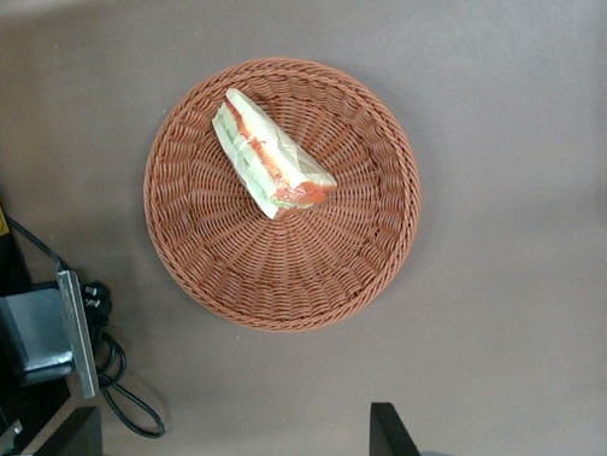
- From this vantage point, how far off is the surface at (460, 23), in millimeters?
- 500 mm
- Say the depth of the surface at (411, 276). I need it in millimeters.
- 568 mm
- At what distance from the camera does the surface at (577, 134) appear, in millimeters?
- 523 mm
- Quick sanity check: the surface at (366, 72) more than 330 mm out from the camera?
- yes
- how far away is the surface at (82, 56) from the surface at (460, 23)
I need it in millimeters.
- 418 mm
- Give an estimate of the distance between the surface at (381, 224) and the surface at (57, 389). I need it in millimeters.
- 467 mm
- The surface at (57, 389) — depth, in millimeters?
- 604 mm
